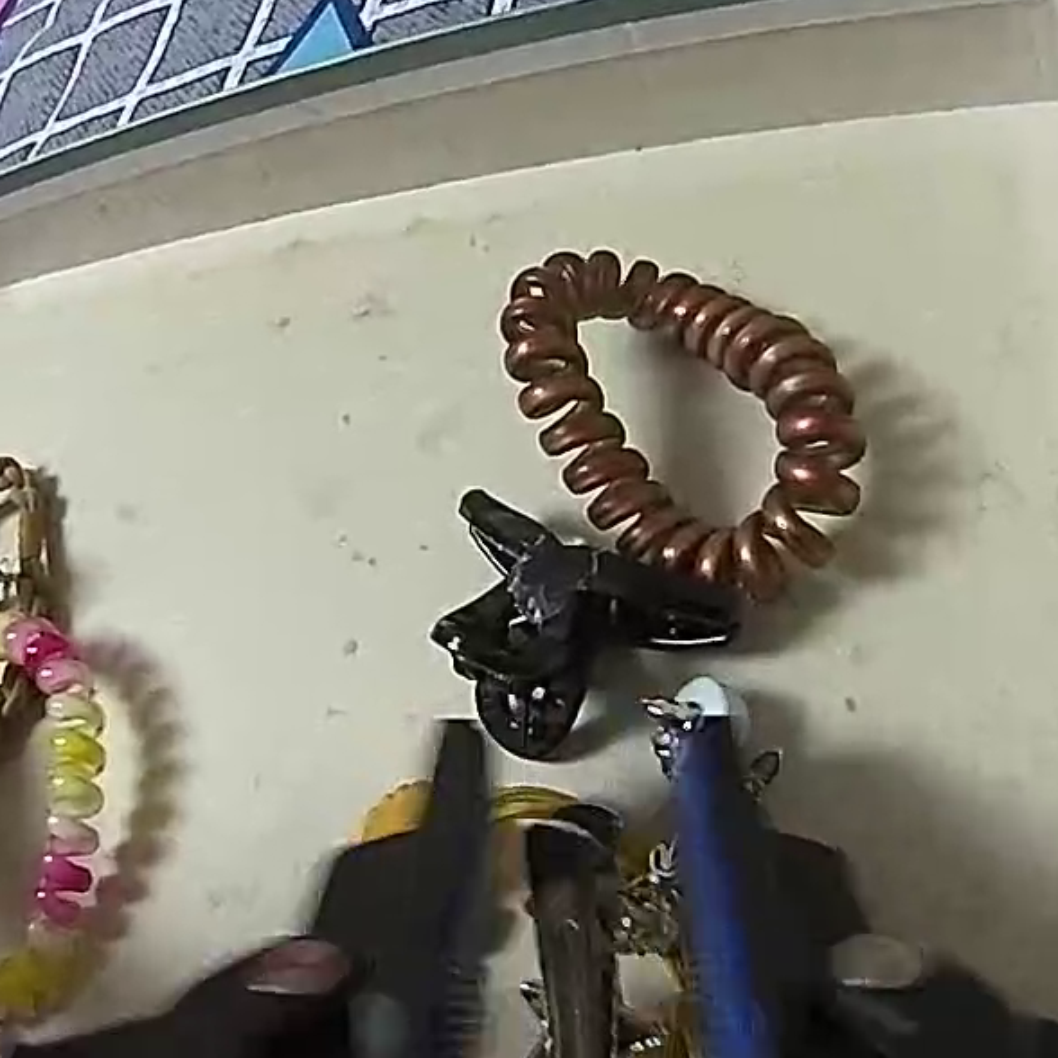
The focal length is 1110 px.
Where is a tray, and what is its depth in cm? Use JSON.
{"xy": [231, 326], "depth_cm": 21.4}
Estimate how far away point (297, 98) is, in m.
0.198
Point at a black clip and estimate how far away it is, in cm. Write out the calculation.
Position in the image: (531, 643)
Edges: (520, 754), (605, 550)
Apparent size = √((605 - 520)² + (754 - 550)²) = 221 px
Actual size ≈ 3.0 cm
Distance = focal length · actual size / apparent size = 1110 · 3.0 / 221 = 15.1 cm
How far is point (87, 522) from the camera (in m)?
0.204
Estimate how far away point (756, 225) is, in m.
0.178
